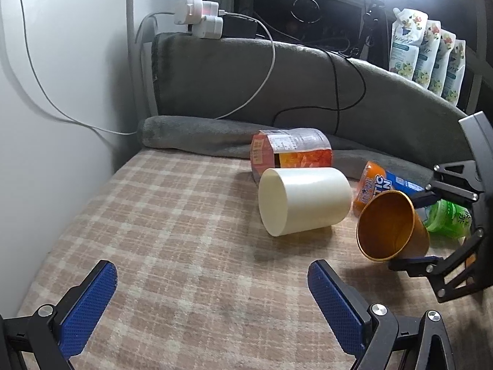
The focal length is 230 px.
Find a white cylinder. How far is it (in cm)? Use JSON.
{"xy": [304, 202], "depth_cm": 20.6}
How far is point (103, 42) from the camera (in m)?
0.279
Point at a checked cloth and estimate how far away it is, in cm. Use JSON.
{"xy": [181, 283], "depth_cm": 19.7}
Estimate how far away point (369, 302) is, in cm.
17.4
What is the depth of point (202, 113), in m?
0.396
